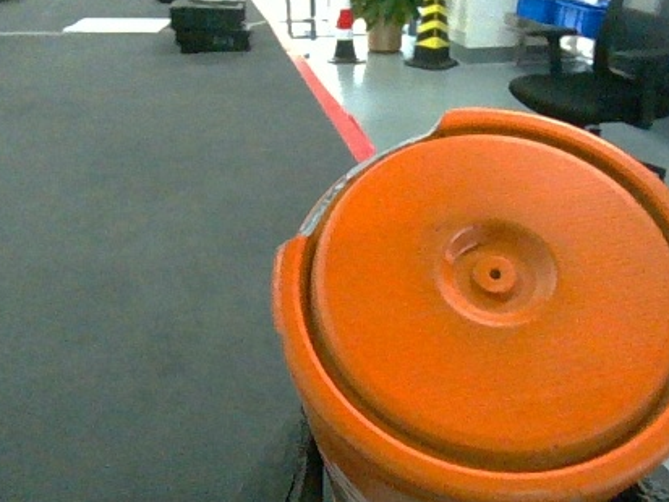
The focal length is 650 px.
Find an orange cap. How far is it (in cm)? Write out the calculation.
Pixel: (501, 303)
Edge pixels: (357, 176), (660, 461)
Span in the image = √((660 − 357)² + (461 − 176)²) = 416 px
Real span ≈ 4.2 cm
Distance = focal length × real span ÷ span in the image = 650 × 4.2 ÷ 416 = 6.6 cm
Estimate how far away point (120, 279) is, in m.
0.549
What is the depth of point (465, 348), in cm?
6.5
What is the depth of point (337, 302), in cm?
6.6
